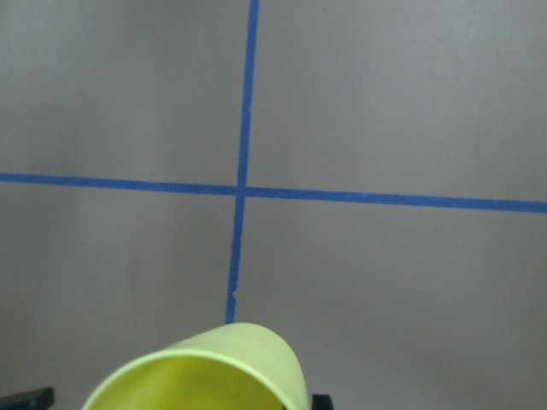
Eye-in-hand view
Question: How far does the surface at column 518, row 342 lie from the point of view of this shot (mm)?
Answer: around 356 mm

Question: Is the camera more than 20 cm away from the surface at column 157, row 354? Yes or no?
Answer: no

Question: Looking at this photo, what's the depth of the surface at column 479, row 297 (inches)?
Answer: around 14.3 in

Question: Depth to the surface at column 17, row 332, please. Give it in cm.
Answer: around 43.8 cm

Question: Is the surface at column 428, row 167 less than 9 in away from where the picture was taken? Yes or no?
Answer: no

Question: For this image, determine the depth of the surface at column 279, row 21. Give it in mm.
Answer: around 407 mm

